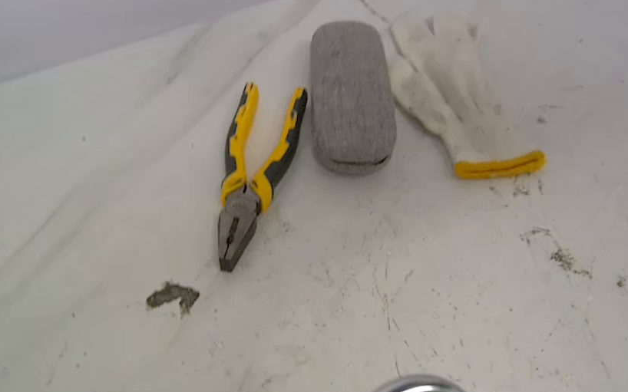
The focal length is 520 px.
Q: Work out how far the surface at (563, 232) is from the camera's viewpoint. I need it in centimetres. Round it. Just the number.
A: 36
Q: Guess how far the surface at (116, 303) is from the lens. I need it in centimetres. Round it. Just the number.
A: 31
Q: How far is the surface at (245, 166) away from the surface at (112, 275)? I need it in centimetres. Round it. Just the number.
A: 11
